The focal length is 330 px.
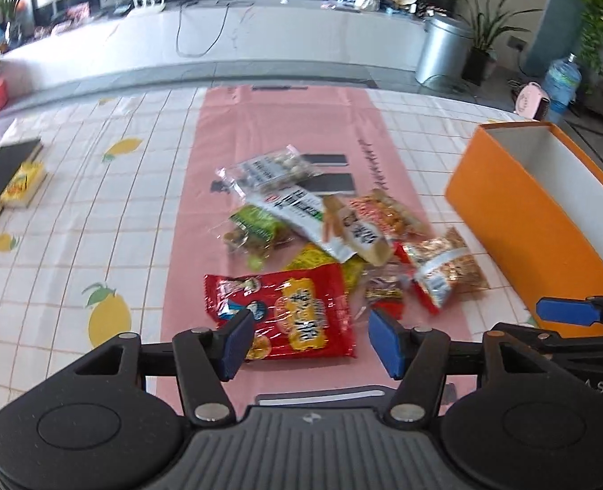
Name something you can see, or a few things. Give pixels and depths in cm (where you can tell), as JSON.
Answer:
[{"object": "orange box", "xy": [532, 223], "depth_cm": 28.8}, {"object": "peanut bag", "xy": [444, 270], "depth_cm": 28.9}, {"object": "yellow pack", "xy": [25, 183]}, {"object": "big red packet", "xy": [286, 315], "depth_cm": 27.0}]

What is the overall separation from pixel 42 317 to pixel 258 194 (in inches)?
11.00

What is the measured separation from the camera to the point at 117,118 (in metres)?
0.468

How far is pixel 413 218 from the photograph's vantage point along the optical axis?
377 mm

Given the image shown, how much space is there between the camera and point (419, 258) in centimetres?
30.6

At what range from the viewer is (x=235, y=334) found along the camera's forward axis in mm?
112

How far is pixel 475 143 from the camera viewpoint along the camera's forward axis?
337 millimetres

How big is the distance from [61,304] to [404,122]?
555 millimetres

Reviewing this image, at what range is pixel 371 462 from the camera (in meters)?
0.047

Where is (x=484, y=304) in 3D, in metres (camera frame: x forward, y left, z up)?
(0.320, -0.199, -0.066)

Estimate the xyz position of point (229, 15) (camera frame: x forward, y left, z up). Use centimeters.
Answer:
(132.2, 36.2, 111.6)

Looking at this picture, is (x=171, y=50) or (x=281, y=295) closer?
(x=281, y=295)

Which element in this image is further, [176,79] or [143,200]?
[176,79]

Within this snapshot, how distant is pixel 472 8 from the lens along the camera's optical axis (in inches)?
59.14

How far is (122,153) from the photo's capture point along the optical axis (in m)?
0.414

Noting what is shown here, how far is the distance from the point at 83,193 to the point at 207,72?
4.373 feet

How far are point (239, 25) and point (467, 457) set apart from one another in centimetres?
177.5

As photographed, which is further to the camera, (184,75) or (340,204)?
(184,75)
